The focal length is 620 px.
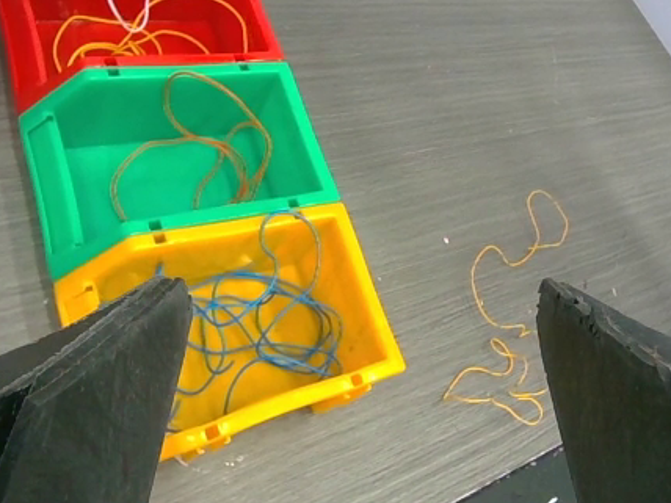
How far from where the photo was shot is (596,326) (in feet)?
0.361

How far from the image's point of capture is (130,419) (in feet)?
0.387

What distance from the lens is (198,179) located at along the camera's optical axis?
0.469m

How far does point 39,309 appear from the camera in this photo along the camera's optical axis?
0.395 metres

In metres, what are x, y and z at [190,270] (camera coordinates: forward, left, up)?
(0.393, 0.090, -0.011)

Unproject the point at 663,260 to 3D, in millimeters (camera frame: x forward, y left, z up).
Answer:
(628, -347, -10)

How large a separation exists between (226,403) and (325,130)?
0.853 feet

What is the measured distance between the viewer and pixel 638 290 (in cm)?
59.4

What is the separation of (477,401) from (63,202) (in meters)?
0.325

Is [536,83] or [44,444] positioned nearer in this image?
[44,444]

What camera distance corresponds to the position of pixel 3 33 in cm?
43.3

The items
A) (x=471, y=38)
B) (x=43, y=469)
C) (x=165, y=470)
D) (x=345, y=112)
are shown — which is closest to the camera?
(x=43, y=469)

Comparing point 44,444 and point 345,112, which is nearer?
point 44,444

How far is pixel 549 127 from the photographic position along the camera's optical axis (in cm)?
65.3

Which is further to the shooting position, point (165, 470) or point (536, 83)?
point (536, 83)

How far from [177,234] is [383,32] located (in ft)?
1.213

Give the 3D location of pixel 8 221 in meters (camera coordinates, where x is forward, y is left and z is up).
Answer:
(0.411, 0.211, 0.020)

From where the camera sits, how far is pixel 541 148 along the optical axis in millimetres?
635

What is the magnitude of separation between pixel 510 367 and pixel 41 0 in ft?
1.512

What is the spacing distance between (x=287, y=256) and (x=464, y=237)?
0.186 meters

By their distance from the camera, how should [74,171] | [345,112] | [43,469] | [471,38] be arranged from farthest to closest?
[471,38] > [345,112] > [74,171] > [43,469]

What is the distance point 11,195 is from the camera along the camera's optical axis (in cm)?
41.9

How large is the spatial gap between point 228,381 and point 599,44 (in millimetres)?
649
